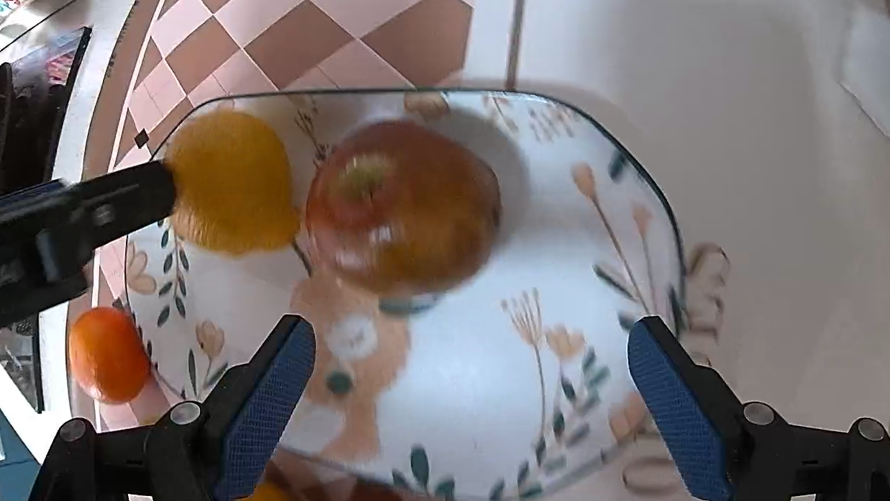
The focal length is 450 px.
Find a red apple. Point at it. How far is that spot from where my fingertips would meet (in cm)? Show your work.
Where the fingertips would meet: at (473, 323), depth: about 12.9 cm
Red apple: at (404, 204), depth: about 12.6 cm
Forward = object depth - fingertip depth = 12.6 - 12.9 = -0.3 cm
Right of the fingertips: about -2.0 cm
Down from the fingertips: about -3.5 cm
Total distance = sqrt(forward^2 + right^2 + down^2) = sqrt((-0.3)^2 + (-2.0)^2 + (-3.5)^2) = 4.0 cm
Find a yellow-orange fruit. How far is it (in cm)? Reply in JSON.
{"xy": [232, 179], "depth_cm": 14.4}
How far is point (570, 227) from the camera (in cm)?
16.5
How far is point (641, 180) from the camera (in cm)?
14.4
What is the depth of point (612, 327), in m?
0.153
